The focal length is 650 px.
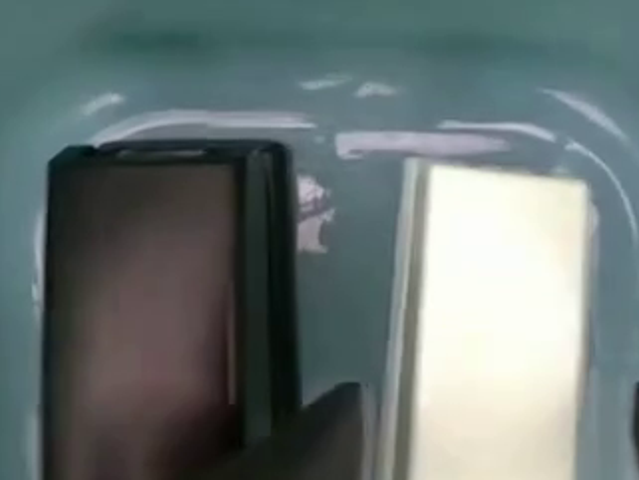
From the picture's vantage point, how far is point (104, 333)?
10.2cm

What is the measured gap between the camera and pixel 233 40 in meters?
0.138

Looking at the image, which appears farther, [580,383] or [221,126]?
[221,126]

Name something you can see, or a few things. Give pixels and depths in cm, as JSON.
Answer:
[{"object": "black stapler", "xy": [154, 333], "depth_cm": 10.1}, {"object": "pale green stapler", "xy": [490, 405], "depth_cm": 9.5}]

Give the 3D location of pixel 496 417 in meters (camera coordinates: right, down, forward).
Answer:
(0.027, 0.027, 0.095)

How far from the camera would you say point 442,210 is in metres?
0.101

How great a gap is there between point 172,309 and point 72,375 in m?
0.017

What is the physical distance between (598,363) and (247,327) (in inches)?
3.22

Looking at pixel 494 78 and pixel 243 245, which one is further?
pixel 494 78

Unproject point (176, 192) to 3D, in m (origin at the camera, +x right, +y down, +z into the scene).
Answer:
(-0.021, -0.007, 0.103)

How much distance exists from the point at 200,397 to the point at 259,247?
1.00 inches

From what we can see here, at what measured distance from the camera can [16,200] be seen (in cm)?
14.4

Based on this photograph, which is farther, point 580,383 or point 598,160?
point 598,160

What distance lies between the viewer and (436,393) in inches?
3.76

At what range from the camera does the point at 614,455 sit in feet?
0.449

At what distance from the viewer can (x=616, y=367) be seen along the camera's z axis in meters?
0.135

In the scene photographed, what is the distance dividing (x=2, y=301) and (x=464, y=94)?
105mm

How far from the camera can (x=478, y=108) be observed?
0.437 feet
